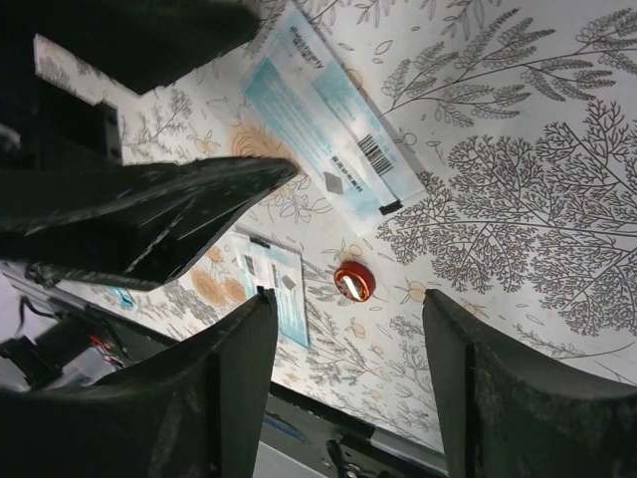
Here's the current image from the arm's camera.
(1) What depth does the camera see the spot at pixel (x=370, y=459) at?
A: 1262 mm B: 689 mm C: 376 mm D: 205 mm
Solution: C
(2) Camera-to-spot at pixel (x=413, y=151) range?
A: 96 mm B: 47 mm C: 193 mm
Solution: C
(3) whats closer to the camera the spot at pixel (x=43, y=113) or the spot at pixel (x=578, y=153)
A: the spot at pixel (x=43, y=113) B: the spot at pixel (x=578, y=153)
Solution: B
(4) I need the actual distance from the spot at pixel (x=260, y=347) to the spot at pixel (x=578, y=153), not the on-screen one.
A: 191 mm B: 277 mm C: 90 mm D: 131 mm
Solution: D
